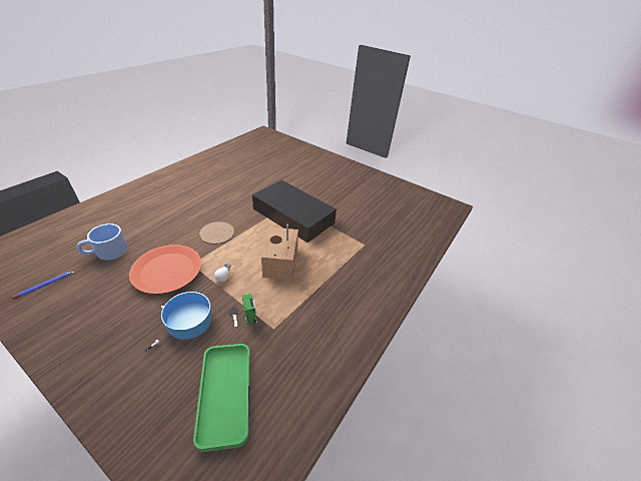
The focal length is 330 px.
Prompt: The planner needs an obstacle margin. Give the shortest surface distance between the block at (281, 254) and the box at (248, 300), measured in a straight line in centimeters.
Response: 10.0

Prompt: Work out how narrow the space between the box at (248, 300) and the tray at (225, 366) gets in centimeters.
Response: 5.8

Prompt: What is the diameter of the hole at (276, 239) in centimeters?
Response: 3.4

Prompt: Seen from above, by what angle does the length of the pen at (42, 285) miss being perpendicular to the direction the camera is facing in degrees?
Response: 45

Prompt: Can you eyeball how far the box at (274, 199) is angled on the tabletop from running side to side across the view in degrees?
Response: 40

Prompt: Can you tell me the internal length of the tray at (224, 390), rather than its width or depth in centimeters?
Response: 18.5

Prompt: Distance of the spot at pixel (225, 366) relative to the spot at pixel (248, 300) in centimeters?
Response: 14.5

